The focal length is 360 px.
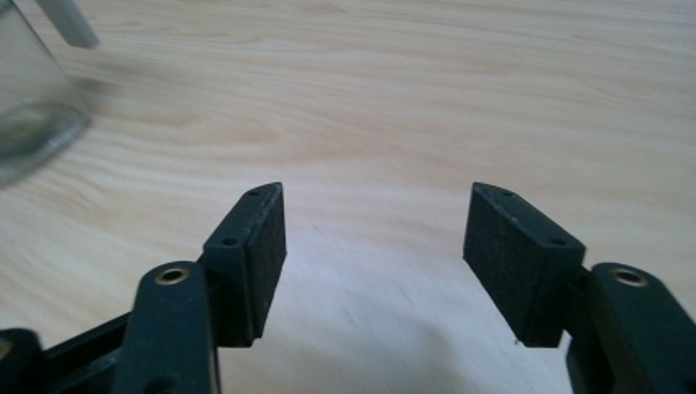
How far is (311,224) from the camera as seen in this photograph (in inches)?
6.54

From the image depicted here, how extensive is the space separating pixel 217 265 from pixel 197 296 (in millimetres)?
11

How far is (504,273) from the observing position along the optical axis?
85mm

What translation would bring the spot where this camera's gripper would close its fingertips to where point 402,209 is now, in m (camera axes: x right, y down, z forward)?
(0.017, -0.001, 0.057)

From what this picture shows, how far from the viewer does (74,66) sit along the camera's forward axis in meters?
0.268

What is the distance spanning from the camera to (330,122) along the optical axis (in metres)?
0.213

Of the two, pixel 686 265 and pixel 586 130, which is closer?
pixel 686 265

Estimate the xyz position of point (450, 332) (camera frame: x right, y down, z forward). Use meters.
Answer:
(0.038, 0.050, 0.132)

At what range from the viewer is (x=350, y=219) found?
0.547ft

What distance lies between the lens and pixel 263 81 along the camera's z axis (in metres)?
0.244

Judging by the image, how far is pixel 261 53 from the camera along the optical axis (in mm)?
269

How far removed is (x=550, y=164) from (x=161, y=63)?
0.888 feet

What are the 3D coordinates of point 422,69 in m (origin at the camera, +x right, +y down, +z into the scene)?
(0.052, -0.088, 0.246)

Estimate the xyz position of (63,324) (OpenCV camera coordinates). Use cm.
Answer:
(-11.2, 5.0, 13.9)

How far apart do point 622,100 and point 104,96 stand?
0.335m

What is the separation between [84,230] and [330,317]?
12.6 centimetres

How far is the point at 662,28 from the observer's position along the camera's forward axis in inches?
10.70

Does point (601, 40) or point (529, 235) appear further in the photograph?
point (601, 40)

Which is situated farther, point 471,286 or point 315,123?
point 315,123

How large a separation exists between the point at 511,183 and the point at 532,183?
11 millimetres

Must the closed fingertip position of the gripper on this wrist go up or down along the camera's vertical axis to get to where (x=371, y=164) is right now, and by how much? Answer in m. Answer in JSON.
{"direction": "up", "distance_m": 0.023}

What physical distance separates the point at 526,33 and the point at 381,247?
0.226 metres

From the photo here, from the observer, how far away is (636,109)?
0.211 meters

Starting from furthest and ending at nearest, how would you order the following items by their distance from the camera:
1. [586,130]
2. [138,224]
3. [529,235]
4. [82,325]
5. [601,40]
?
[601,40], [586,130], [138,224], [82,325], [529,235]

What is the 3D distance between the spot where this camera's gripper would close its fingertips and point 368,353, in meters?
0.052

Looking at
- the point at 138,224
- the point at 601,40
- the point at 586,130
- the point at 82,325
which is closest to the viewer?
the point at 82,325

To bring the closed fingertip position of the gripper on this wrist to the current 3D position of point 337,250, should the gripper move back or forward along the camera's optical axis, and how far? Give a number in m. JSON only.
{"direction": "forward", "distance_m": 0.044}
